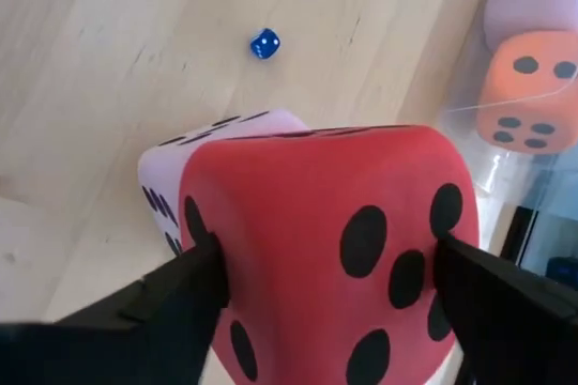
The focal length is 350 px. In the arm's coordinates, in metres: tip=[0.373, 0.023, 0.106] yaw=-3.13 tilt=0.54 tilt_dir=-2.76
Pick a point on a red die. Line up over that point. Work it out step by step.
Red die: at (329, 245)
Going straight down, the gripper lands at: (333, 249)
Offset right in the picture: about -0.018 m
Offset up in the picture: about 0.012 m
Picture right, in the arm's axes = (cos(yaw), sin(yaw)) = (cos(-3.13), sin(-3.13)) = (-1.000, -0.012)
Picture up, in the arm's axes = (-sin(yaw), cos(yaw)) = (0.012, -1.000)
Move = offset right * picture right + offset up * picture up = -0.018 * (-1.000, -0.012) + 0.012 * (0.012, -1.000) = (0.018, -0.012) m
Goal = tip + move = (0.373, 0.023) + (0.018, -0.012) = (0.391, 0.011) m
Length of the move = sqrt(0.018^2 + (-0.012)^2) = 0.022 m
Lined up to begin with (within 0.02 m)? 0.022 >= 0.02, so no
